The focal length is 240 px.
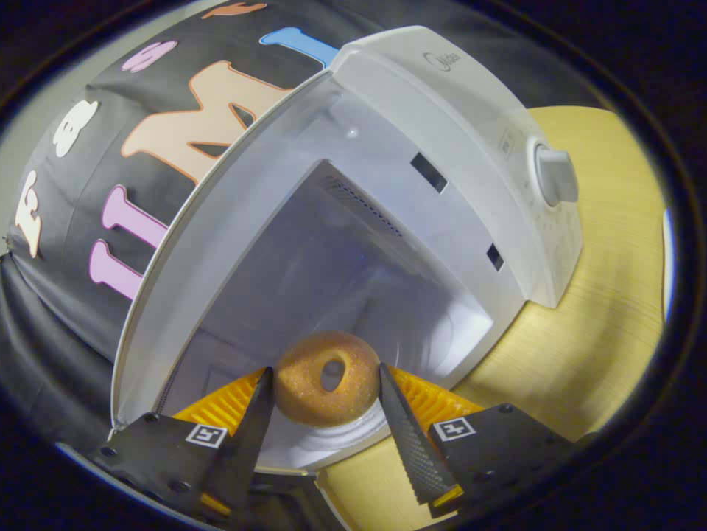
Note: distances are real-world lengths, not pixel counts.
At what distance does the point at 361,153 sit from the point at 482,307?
0.142 m

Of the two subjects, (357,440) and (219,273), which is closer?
(219,273)

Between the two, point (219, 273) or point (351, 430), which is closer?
point (219, 273)

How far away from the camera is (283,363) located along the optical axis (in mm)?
125

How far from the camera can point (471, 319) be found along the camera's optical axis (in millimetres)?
182

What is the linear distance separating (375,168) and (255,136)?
52 millimetres

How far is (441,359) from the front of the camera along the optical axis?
0.185 m

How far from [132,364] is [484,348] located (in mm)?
260

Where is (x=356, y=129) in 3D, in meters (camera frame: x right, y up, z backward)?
(0.004, 0.065, -0.084)

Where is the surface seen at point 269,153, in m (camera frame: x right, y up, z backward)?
(-0.030, 0.049, -0.076)

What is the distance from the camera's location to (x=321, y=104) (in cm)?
7.5

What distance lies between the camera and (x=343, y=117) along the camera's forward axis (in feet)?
0.262

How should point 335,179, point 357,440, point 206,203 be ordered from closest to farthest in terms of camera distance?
point 206,203 < point 335,179 < point 357,440

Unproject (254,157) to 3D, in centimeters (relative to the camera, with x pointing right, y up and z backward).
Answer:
(-3.6, 4.7, -7.5)

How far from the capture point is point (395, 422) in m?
0.090

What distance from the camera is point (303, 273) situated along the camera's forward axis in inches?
9.78

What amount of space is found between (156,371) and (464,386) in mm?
249

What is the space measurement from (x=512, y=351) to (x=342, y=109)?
0.786 feet

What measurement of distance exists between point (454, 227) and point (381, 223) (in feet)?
0.137

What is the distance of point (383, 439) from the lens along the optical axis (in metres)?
0.180

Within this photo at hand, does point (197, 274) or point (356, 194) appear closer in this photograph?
point (197, 274)

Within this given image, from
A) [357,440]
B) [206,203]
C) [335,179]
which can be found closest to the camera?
[206,203]

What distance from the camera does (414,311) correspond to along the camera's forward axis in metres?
0.234
